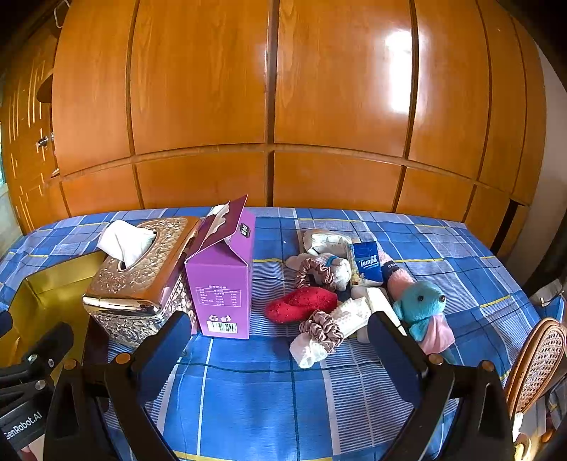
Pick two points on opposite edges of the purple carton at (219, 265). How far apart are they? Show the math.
Real size ≈ 6.0 cm
Edge pixels: (185, 264), (252, 267)
Apparent size = √((252 − 185)² + (267 − 264)²) = 67 px
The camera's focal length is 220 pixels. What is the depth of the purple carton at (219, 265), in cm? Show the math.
Depth = focal length × real size / apparent size = 220 × 6.0 / 67 = 19.7 cm
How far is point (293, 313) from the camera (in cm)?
24.7
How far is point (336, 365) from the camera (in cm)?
21.7
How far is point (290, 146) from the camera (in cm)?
49.3
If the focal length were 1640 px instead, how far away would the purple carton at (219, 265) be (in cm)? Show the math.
Depth = focal length × real size / apparent size = 1640 × 6.0 / 67 = 146.9 cm
